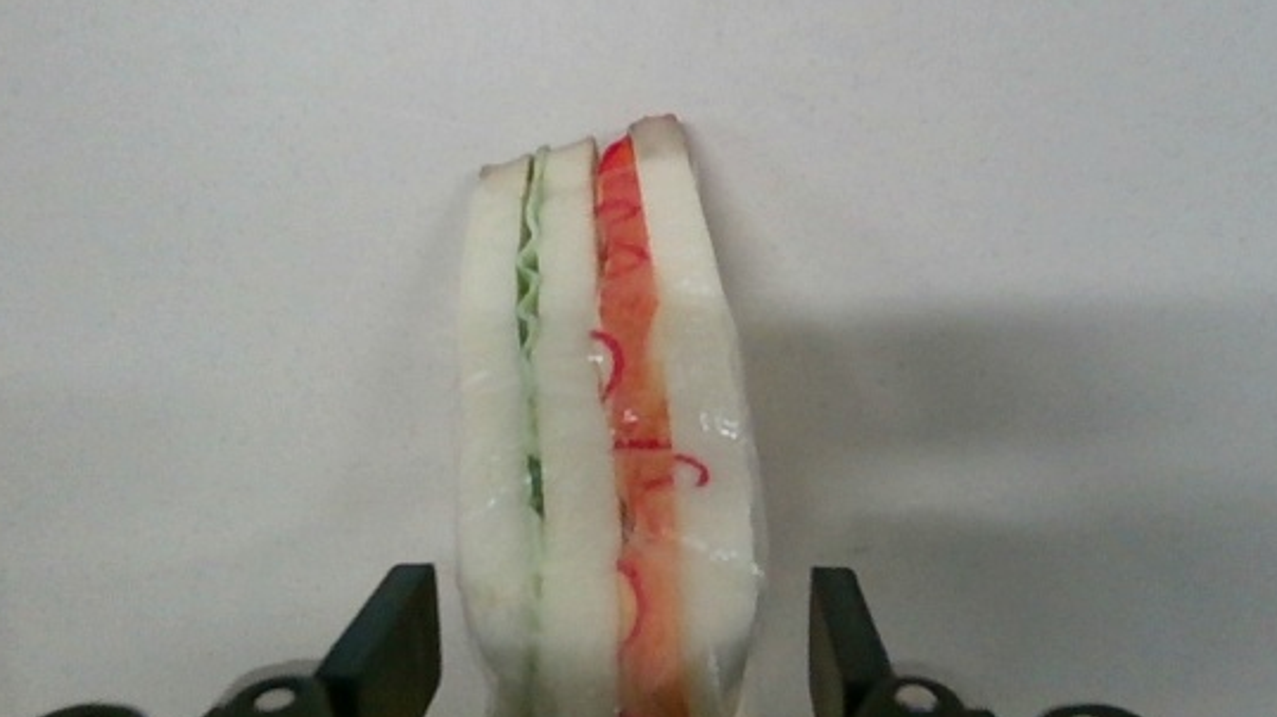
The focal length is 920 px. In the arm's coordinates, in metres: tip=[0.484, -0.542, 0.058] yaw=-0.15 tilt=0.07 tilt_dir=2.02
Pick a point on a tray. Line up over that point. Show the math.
Tray: pixel (1119, 81)
Going straight down, the gripper lands at: (628, 601)
Gap right in the image ≈ 0.105 m
Gap up in the image ≈ 0.096 m
Image right, in the arm's axes = (cos(yaw), sin(yaw)) = (cos(-0.15), sin(-0.15)) = (0.989, -0.149)
Image up, in the arm's axes = (-sin(yaw), cos(yaw)) = (0.149, 0.989)
Move = gap right * image right + gap up * image up = 0.105 * (0.989, -0.149) + 0.096 * (0.149, 0.989) = (0.118, 0.079) m
New position = tip + move = (0.484, -0.542) + (0.118, 0.079) = (0.602, -0.463) m
Distance to move = sqrt(0.118^2 + 0.079^2) = 0.142 m
Lined up already (within 0.02 m)? 0.142 >= 0.02, so no
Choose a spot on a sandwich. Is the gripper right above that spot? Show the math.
Sandwich: pixel (606, 483)
Going straight down, the gripper lands at: (628, 601)
Gap right in the image ≈ -0.002 m
Gap up in the image ≈ 0.026 m
Image right, in the arm's axes = (cos(yaw), sin(yaw)) = (cos(-0.15), sin(-0.15)) = (0.989, -0.149)
Image up, in the arm's axes = (-sin(yaw), cos(yaw)) = (0.149, 0.989)
Move = gap right * image right + gap up * image up = -0.002 * (0.989, -0.149) + 0.026 * (0.149, 0.989) = (0.002, 0.026) m
New position = tip + move = (0.484, -0.542) + (0.002, 0.026) = (0.486, -0.516) m
Distance to move = sqrt(0.002^2 + 0.026^2) = 0.026 m
Lined up (within 0.02 m)? 0.026 >= 0.02, so no
